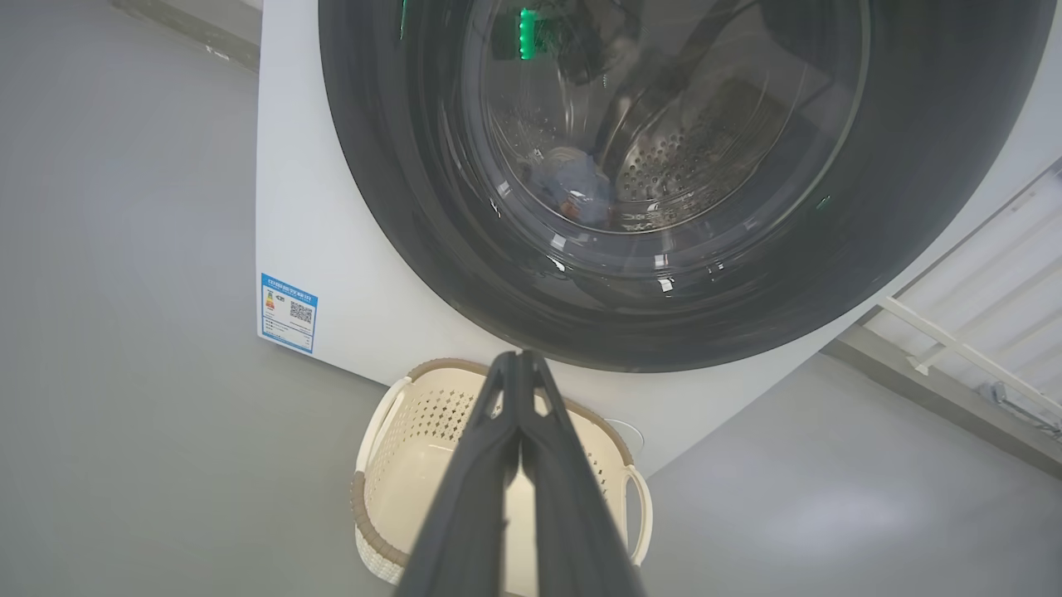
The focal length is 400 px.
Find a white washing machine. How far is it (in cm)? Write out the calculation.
Position in the image: (470, 212)
Edge pixels: (257, 236), (963, 236)
Size in pixels = 963 - 257 = 706 px
Physical size: about 64.5 cm
Depth = focal length * physical size / size in pixels = 400 * 64.5 / 706 = 36.5 cm
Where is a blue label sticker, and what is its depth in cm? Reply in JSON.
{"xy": [289, 303], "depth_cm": 46.0}
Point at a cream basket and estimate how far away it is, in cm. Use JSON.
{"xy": [426, 405], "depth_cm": 47.0}
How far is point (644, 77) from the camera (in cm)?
32.0
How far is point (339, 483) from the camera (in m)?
0.425
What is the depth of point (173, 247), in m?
0.553
